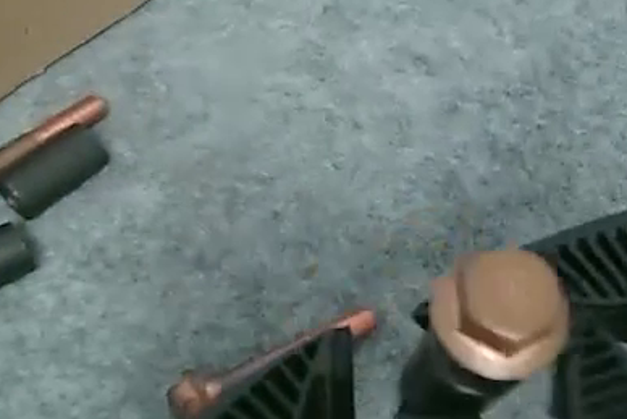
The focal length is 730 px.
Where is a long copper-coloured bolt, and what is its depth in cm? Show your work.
Pixel: (196, 390)
Endpoints: (169, 405), (368, 309)
Span in pixels = sqrt((368 - 169)**2 + (405 - 309)**2) = 221 px
Actual span ~ 7.2 cm
Distance = focal length * actual span / span in pixels = 730 * 7.2 / 221 = 23.8 cm
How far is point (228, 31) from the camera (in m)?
0.305
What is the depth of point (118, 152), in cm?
26.7
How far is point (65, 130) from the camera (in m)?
0.252
